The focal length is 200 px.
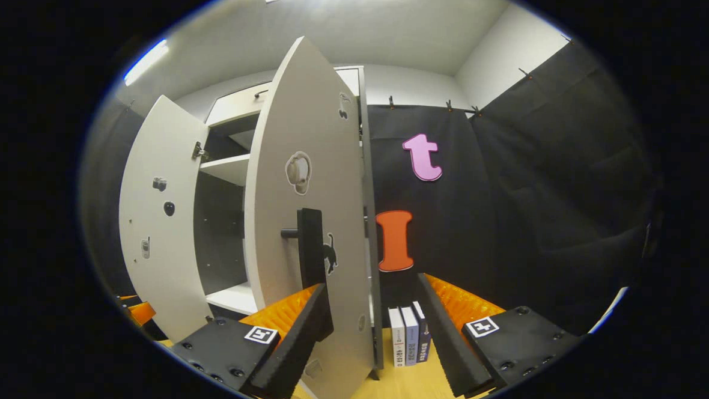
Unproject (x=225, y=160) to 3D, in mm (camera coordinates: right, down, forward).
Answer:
(-349, -117, 422)

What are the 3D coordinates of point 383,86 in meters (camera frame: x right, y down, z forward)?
(0.224, -1.068, 1.336)

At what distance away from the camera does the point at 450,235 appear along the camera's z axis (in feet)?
2.44

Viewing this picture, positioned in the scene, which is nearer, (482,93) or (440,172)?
(440,172)

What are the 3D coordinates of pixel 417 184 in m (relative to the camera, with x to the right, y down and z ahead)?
(0.271, -0.076, 0.797)

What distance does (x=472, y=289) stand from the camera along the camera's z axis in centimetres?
68.9

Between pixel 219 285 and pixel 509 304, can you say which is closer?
pixel 219 285

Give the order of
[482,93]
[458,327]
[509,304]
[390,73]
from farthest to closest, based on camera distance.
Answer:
[390,73] → [482,93] → [509,304] → [458,327]

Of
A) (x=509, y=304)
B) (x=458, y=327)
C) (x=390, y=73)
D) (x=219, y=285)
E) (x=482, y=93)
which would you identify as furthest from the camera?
(x=390, y=73)

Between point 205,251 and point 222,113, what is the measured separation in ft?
1.62

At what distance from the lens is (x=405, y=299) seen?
27.70 inches

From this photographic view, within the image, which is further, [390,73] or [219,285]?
[390,73]

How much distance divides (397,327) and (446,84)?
6.731 feet

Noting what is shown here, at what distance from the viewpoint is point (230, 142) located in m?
0.58

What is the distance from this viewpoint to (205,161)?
18.08 inches

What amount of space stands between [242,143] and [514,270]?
1.35 m

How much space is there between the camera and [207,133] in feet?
1.49

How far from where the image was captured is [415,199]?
78.3 centimetres

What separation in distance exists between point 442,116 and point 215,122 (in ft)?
3.43

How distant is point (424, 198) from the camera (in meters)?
0.78

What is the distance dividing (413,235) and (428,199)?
0.19 m

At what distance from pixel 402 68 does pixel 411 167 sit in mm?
1446

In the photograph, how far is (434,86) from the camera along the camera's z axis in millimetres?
1352
